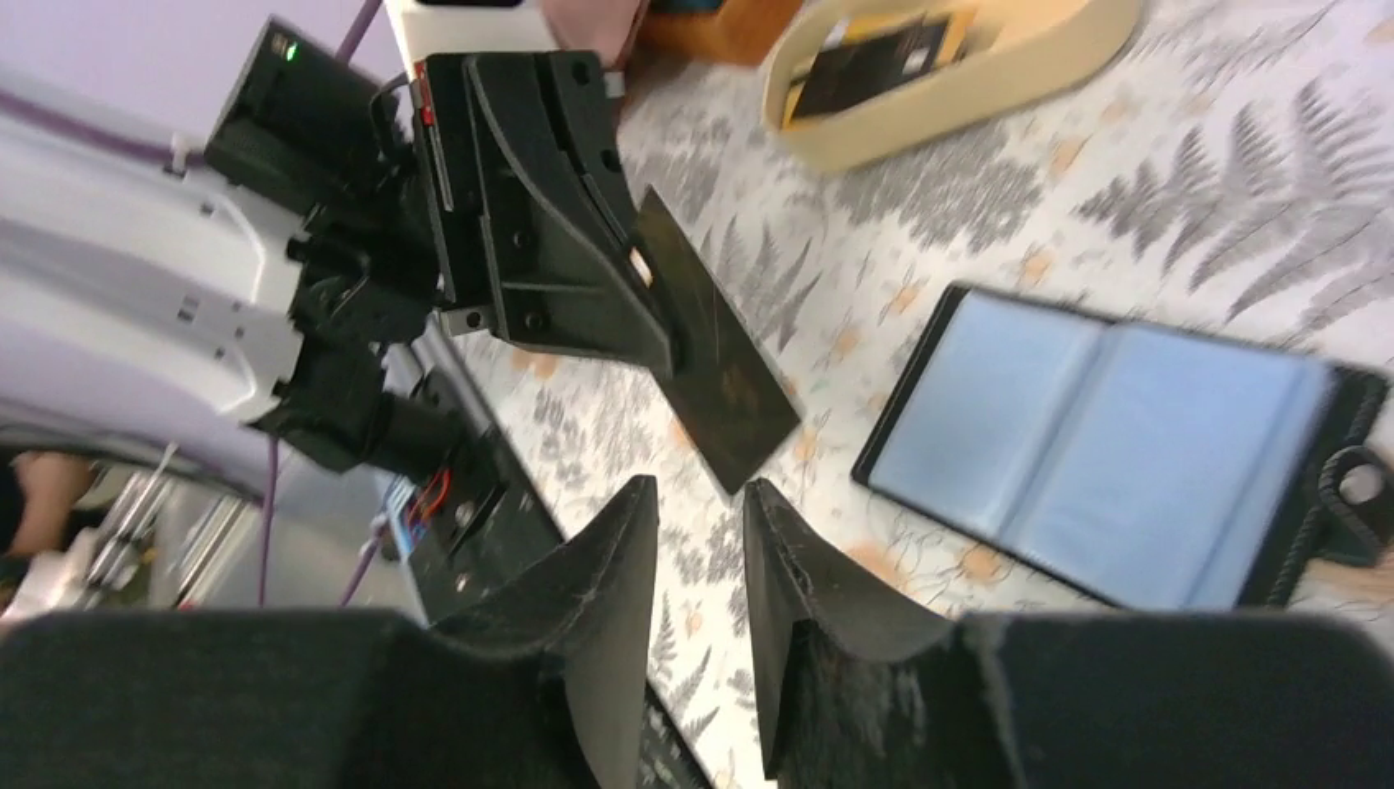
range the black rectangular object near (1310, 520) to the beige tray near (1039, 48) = 21.7 centimetres
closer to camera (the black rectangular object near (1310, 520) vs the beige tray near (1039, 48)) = the black rectangular object
